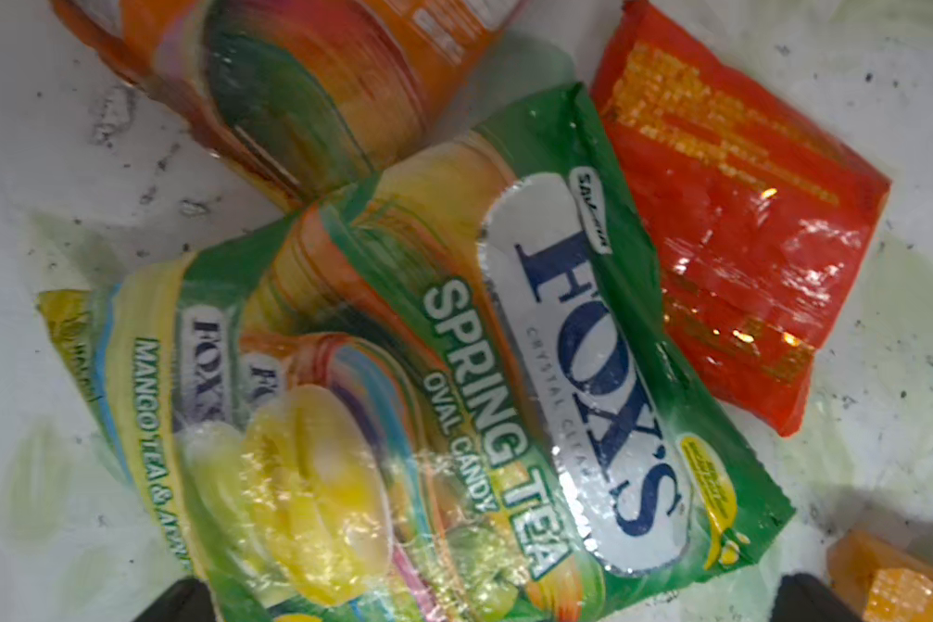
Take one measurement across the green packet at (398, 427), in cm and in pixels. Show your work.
True span ~ 13.4 cm
Edge pixels: (160, 524), (663, 321)
Apparent span = sqrt((663 - 160)**2 + (524 - 321)**2) = 542 px
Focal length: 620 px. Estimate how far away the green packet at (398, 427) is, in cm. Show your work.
Distance = focal length * true span / apparent span = 620 * 13.4 / 542 = 15.3 cm
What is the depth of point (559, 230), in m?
0.152
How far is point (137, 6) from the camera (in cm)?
14.9
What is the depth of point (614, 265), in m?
0.155
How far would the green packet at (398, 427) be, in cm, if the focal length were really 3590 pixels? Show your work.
Distance = focal length * true span / apparent span = 3590 * 13.4 / 542 = 88.8 cm
